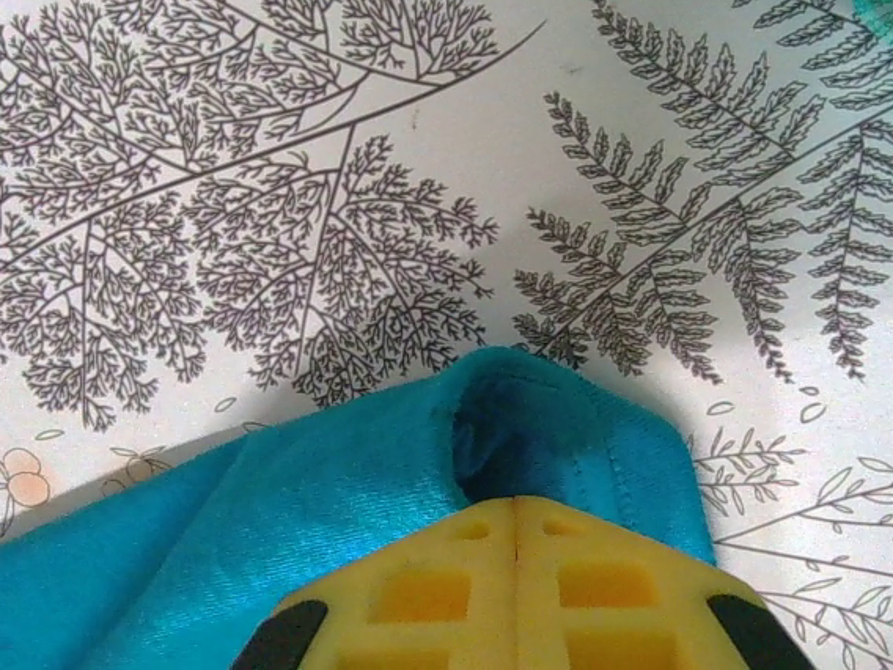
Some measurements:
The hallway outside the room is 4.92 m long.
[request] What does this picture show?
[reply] A yellow gripper is over a folded piece of teal fabric lying on a white surface printed with line drawings of ferns and other plants.
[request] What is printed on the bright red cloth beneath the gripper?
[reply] The cloth beneath the gripper is teal, not bright red, and no print is visible on it.
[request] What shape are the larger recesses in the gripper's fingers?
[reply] Rectangular
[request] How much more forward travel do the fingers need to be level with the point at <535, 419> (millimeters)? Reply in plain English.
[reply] Projected onto the approach axis, the distance from the fingertips to the point at <535, 419> comes to 22 mm.
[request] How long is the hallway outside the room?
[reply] 4.92 m
